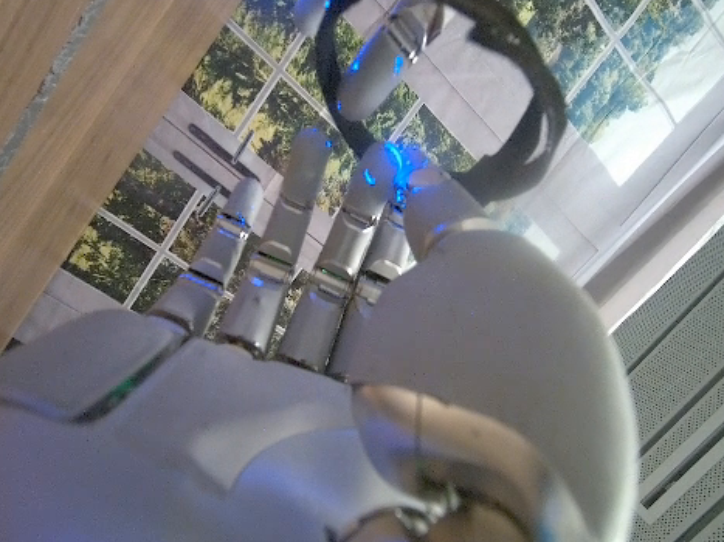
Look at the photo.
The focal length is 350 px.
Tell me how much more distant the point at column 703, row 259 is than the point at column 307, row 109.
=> My estimate is 28.2 inches.
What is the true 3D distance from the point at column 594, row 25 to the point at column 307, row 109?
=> Best guess: 18.6 inches.
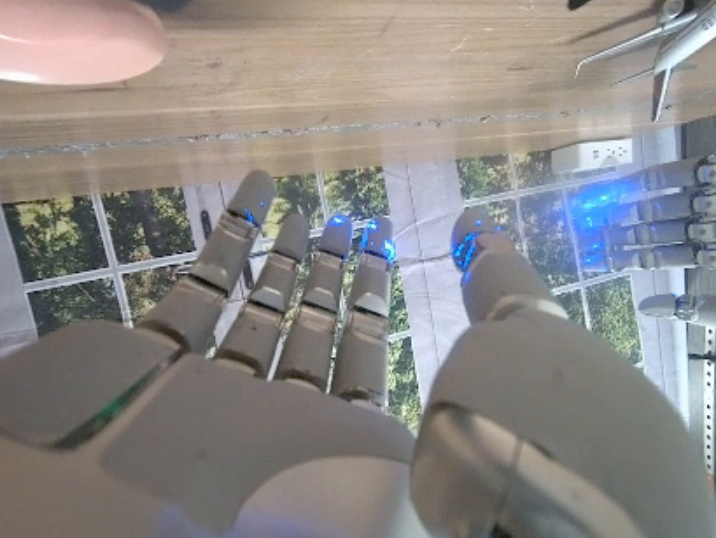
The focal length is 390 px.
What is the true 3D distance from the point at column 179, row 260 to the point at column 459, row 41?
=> Best guess: 19.8 inches.
